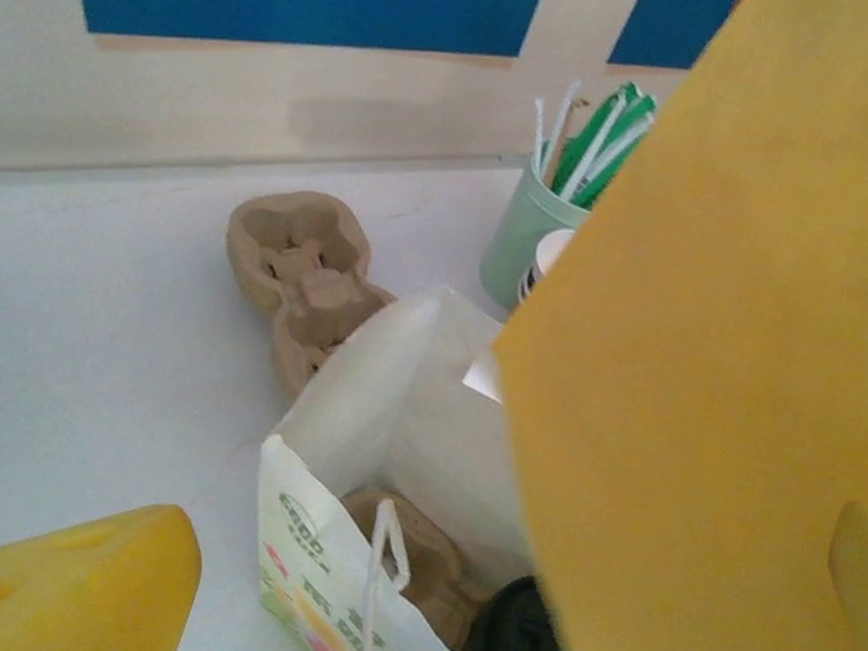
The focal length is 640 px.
Determine the axial distance between the fingertips and the takeout coffee @ (x=505, y=648). -> ~15.0 cm
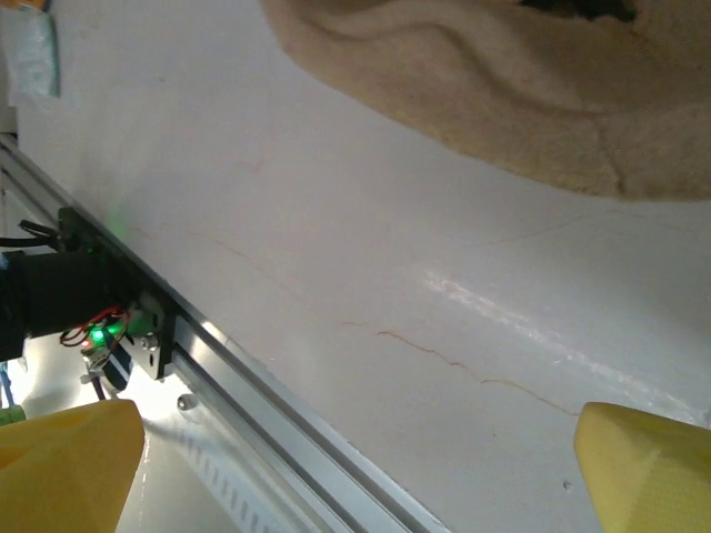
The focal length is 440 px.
Determine the axial distance between the fingertips and the metal rail @ (x=222, y=366). -> ~14.9 cm
